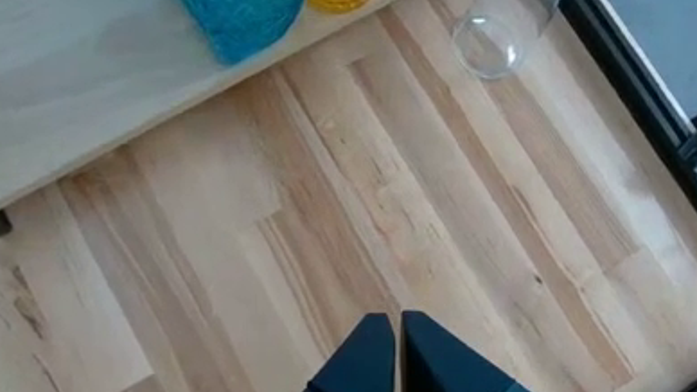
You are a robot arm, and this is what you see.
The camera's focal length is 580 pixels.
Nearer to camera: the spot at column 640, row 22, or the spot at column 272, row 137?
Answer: the spot at column 272, row 137
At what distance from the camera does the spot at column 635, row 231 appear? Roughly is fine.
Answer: 18 inches
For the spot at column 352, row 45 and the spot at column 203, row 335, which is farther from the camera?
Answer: the spot at column 352, row 45
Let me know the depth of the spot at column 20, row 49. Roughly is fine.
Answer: 15 inches
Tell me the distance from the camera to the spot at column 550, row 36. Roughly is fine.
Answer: 19 inches
